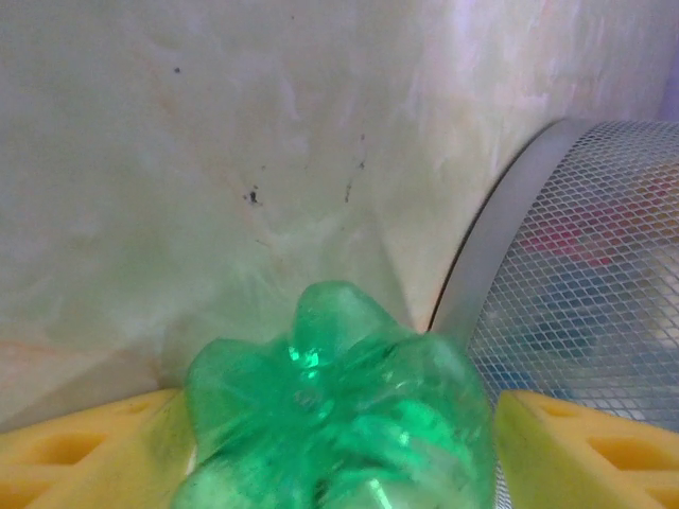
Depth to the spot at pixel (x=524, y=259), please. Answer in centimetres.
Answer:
approx. 15.9 cm
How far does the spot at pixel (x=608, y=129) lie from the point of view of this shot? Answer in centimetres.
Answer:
approx. 18.1 cm
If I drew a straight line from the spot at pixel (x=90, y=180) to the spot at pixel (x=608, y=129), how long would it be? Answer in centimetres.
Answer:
approx. 20.0 cm
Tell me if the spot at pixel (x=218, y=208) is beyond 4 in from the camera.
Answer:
no
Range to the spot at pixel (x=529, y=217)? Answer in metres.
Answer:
approx. 0.163 m
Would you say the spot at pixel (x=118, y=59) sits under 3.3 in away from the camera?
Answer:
yes
